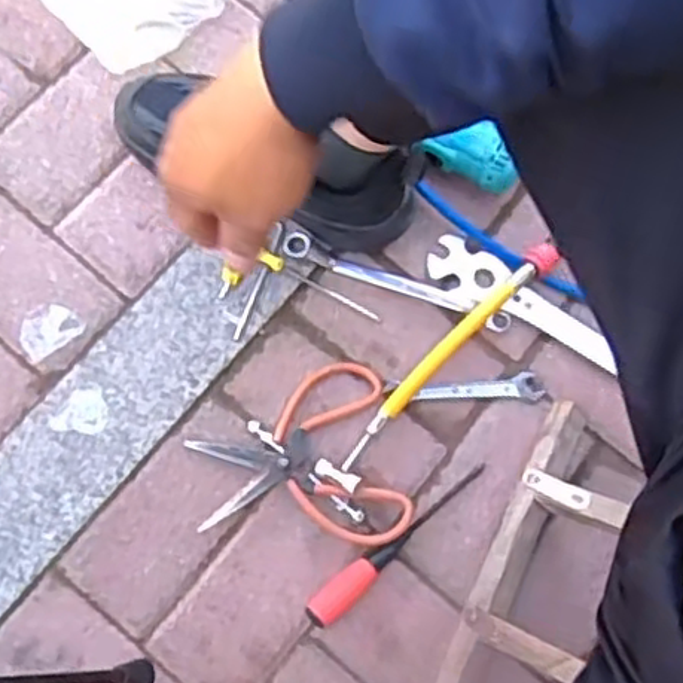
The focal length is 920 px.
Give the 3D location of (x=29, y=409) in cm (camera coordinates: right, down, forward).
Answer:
(-26.6, 5.8, 76.0)

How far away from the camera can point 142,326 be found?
79.7 cm

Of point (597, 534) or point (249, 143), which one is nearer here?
point (249, 143)

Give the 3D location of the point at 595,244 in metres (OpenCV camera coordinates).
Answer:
(0.131, -0.050, 0.485)

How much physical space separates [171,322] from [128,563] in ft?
0.69

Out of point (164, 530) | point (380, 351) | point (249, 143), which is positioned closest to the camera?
point (249, 143)

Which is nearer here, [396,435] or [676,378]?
[676,378]

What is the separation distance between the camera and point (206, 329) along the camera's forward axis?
811 millimetres

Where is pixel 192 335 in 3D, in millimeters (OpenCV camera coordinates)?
(-133, -5, 807)

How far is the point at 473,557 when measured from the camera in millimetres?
812

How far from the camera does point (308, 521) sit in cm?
79.0

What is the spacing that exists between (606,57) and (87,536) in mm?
569

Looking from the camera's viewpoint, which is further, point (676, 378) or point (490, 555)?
point (490, 555)

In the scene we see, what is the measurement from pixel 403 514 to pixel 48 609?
1.009ft

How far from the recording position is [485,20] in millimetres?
351

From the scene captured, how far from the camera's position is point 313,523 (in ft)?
2.59

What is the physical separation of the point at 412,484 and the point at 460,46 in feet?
1.70

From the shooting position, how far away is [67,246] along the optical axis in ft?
2.60

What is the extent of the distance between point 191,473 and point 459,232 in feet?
1.09

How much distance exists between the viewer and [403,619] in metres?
0.78

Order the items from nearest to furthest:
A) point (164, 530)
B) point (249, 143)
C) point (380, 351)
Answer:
point (249, 143) → point (164, 530) → point (380, 351)

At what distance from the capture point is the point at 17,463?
2.463ft

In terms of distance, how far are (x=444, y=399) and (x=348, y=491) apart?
128 mm
